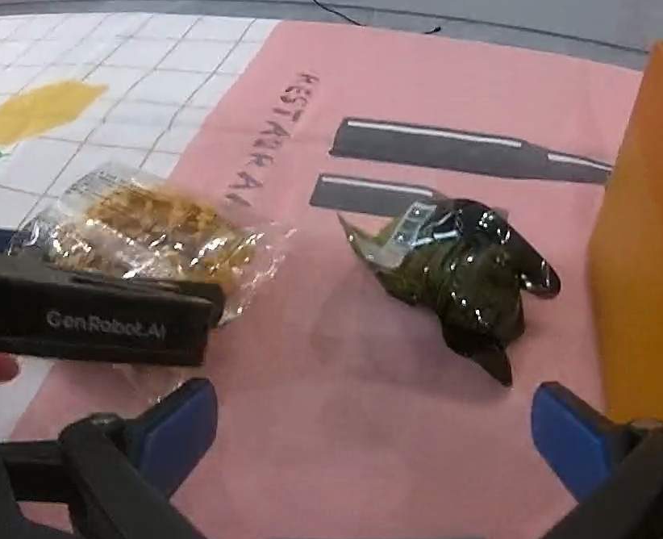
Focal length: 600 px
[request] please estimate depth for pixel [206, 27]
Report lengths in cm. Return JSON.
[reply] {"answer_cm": 45.4}
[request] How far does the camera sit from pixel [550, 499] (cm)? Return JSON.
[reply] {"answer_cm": 19.0}
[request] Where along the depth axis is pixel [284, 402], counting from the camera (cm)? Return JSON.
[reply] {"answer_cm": 22.4}
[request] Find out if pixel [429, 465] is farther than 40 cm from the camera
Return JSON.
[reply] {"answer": false}
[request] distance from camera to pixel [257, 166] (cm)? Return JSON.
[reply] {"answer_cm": 32.1}
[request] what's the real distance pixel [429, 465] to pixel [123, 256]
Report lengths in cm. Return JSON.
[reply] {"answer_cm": 14.4}
